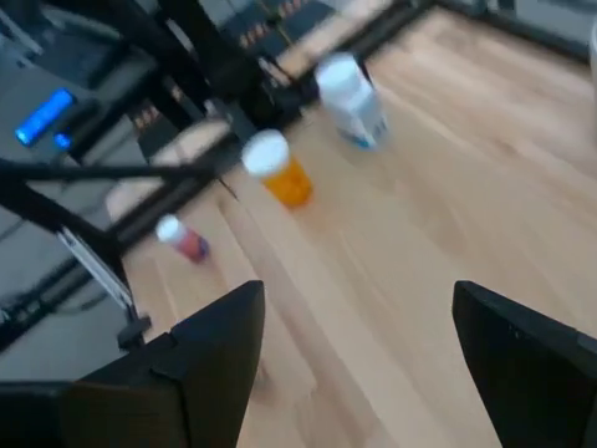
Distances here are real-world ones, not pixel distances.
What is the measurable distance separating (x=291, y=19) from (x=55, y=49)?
798mm

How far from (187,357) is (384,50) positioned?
29.64 inches

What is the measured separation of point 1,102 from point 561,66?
168.82 inches

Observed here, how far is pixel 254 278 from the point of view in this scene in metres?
0.582

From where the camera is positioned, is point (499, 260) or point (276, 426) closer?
point (499, 260)

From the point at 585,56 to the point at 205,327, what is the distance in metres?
0.635

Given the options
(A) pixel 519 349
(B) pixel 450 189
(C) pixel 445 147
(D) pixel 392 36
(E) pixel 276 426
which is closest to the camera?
(A) pixel 519 349

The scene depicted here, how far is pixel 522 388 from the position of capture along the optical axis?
0.242ft

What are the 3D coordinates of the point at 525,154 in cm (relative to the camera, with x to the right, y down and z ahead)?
(28.6, -8.7, 49.1)

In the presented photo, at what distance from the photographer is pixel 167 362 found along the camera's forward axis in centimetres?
6.4

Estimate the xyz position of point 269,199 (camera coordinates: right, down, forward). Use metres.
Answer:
(-0.030, -0.026, 0.432)

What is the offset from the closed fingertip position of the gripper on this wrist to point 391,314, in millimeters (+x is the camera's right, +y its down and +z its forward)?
(55, 51, 203)

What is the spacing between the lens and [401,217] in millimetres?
350

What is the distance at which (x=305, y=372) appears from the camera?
47.5 centimetres

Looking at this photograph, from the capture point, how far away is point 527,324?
76 millimetres

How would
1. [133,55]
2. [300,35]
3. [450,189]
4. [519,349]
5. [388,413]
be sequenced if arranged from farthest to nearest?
1. [300,35]
2. [133,55]
3. [450,189]
4. [388,413]
5. [519,349]

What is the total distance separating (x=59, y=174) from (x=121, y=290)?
20.0cm

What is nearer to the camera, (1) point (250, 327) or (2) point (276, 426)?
(1) point (250, 327)

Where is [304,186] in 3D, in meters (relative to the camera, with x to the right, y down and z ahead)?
(0.006, -0.037, 0.400)

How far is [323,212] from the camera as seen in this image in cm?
39.2

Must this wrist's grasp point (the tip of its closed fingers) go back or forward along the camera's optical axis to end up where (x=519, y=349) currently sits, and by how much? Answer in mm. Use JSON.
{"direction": "back", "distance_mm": 33}

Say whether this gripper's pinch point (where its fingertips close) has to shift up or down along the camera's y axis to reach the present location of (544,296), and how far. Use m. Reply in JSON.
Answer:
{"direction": "down", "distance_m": 0.031}

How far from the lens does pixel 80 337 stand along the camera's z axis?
1913 mm

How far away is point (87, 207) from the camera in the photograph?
808 mm

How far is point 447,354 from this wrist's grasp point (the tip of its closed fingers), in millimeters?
203

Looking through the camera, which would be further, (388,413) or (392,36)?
(392,36)

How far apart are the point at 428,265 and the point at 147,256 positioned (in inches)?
21.04
